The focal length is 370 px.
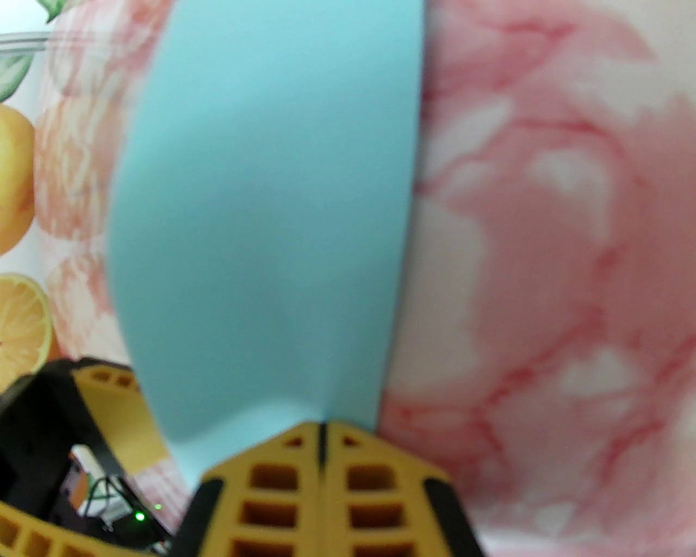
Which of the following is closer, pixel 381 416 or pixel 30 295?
pixel 381 416

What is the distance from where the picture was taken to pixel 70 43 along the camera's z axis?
0.729 feet

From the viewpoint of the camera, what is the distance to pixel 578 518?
5.2 cm

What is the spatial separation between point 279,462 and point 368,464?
0.064 feet

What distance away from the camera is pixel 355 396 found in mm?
84

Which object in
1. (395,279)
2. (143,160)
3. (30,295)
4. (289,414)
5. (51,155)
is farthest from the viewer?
(30,295)

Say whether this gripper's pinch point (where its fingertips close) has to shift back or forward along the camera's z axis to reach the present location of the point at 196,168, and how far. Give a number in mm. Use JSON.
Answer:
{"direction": "forward", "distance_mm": 18}

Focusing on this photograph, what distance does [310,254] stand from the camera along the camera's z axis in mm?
84

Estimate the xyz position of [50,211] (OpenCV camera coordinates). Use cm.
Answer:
(-31.4, -6.2, 31.1)

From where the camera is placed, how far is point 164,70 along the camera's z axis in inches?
4.43

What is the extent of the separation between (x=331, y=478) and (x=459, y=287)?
0.148 feet

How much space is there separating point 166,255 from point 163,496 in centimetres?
27.0

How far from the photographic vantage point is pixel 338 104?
7.2cm

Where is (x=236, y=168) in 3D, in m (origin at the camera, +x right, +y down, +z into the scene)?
(-0.025, -0.027, 0.095)

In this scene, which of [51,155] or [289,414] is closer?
[289,414]

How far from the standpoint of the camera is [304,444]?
0.08 meters

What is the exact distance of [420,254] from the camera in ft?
0.23

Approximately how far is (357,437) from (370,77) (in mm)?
80

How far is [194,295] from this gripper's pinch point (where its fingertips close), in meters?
0.07

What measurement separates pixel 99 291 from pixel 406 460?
0.721 feet

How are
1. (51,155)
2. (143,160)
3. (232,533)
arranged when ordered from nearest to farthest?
(232,533)
(143,160)
(51,155)

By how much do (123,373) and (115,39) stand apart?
0.18m

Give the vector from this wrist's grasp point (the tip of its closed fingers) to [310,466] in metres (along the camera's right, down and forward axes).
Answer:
(-0.006, -0.007, -0.022)

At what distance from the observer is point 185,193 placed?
4.48 inches

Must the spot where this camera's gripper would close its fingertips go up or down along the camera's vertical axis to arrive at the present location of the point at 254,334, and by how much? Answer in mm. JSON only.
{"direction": "up", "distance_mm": 29}

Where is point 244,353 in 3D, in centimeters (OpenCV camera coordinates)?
(-2.6, 2.7, 10.8)
